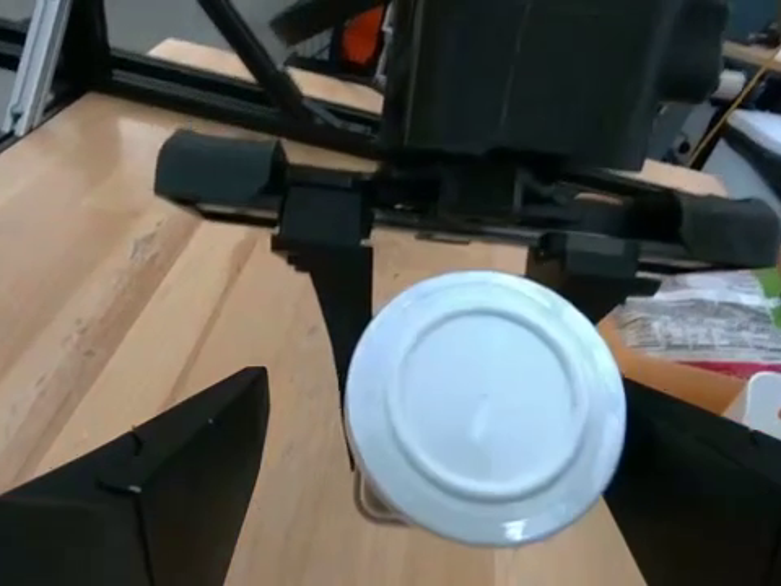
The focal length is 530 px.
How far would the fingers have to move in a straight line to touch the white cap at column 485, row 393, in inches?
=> Distance is 1.3 inches.
